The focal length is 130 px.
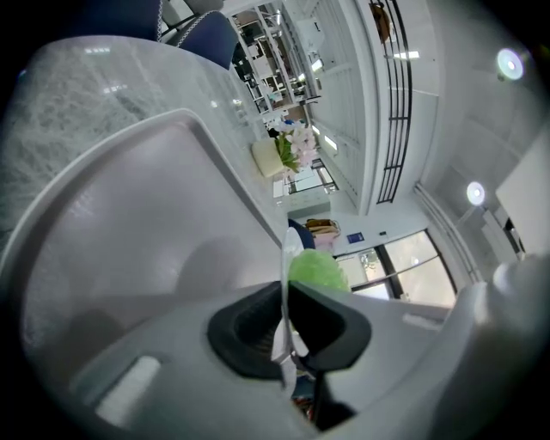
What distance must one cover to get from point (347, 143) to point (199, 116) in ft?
13.539

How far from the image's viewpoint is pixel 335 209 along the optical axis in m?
4.430

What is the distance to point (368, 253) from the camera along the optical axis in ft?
11.345

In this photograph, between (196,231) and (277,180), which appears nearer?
(196,231)

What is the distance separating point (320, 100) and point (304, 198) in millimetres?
3746

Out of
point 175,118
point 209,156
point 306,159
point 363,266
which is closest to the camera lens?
point 175,118

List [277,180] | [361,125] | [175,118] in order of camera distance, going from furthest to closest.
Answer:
[361,125]
[277,180]
[175,118]

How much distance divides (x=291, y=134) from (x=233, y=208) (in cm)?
28.3

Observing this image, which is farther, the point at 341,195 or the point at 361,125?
the point at 341,195

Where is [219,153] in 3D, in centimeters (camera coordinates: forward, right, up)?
(17.1, -8.9, 9.7)

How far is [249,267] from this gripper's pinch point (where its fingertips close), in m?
0.118

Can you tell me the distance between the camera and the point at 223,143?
0.237 metres

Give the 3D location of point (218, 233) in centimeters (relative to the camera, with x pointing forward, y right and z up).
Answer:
(16.0, -7.9, -1.9)

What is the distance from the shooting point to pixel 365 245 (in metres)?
3.439

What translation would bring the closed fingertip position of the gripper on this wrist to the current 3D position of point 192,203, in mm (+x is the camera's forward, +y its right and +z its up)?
(19, -104, 71)

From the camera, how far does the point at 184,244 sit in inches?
4.26

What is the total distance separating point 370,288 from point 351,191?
321.7cm

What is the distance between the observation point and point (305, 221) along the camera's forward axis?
456.0cm

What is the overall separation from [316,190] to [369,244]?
258.0 centimetres

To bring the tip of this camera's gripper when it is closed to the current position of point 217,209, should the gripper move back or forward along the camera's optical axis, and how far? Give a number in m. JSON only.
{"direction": "forward", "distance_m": 0.059}

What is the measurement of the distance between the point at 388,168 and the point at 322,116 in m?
3.249

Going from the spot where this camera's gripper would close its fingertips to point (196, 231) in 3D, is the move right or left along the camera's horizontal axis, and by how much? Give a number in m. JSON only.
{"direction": "left", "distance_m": 0.098}

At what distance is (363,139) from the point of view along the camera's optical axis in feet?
7.586

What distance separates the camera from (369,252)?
3.458 meters

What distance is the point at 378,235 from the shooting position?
3.427 metres

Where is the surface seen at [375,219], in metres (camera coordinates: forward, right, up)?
(3.718, 3.194, -0.026)

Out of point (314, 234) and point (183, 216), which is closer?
point (183, 216)
